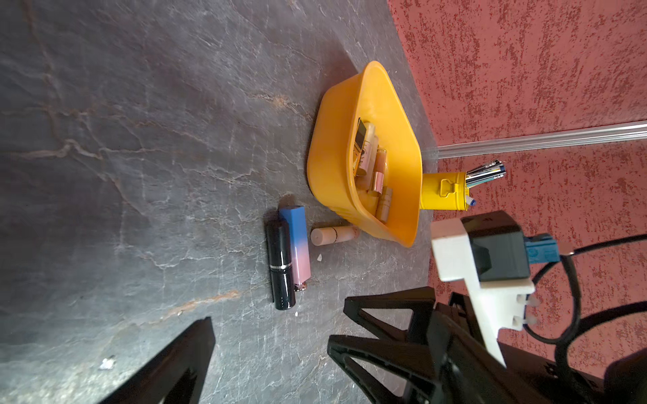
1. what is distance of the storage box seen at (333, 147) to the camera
Around 0.220 m
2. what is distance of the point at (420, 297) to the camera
Around 0.195 m
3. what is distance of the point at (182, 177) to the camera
Around 0.153 m
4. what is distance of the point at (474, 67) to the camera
Around 0.566 m
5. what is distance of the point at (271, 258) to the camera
Around 0.202 m
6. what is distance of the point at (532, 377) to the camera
Around 0.142 m
